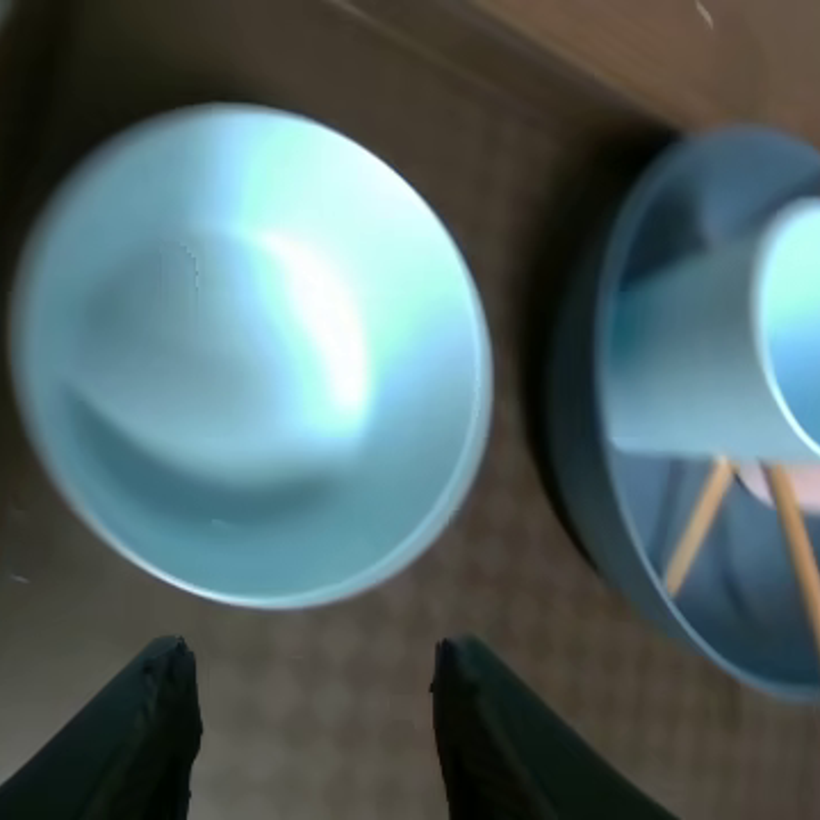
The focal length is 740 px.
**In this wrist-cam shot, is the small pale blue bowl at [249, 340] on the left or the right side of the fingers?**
left

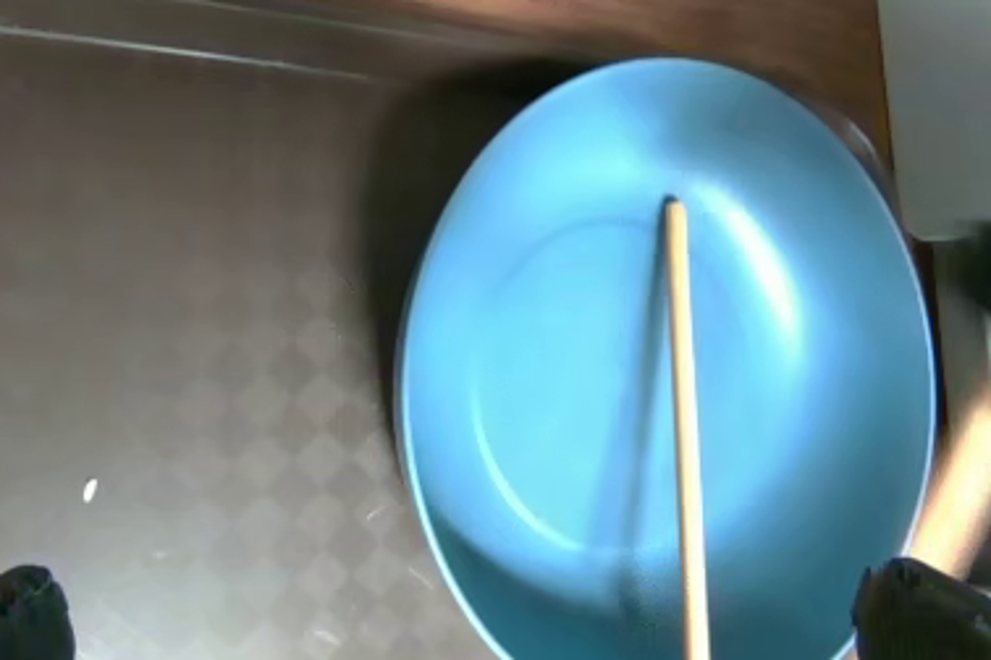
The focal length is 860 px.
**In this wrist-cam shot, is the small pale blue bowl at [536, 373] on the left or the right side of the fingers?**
right

